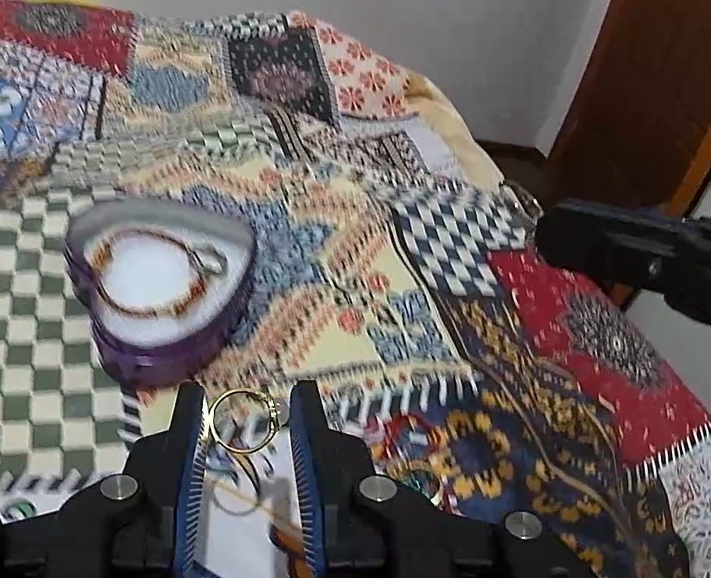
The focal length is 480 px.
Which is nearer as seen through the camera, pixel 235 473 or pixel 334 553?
pixel 334 553

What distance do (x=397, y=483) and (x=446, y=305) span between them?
20.8 centimetres

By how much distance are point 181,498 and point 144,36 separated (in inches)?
27.24

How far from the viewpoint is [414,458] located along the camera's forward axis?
0.190 metres

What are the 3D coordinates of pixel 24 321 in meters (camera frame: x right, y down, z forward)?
(-0.165, 0.018, 0.199)

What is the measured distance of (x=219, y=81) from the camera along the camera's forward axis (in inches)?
23.76

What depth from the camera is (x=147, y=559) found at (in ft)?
0.203

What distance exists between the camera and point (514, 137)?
2.152 metres

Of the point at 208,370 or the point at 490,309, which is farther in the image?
the point at 490,309

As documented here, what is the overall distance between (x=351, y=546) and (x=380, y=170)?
0.399 m

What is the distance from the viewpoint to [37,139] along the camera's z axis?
368mm

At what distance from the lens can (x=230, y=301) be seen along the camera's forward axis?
222 millimetres

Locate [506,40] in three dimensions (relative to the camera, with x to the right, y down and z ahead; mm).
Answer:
(666, -989, 1716)

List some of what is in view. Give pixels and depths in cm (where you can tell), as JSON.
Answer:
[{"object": "purple heart-shaped box", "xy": [161, 279], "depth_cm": 22.3}, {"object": "gold ring", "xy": [244, 431]}]

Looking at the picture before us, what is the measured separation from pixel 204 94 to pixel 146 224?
0.408 m

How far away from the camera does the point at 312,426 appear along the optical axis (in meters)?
0.101

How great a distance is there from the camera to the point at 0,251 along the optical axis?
8.28 inches

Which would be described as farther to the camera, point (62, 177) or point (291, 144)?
point (291, 144)
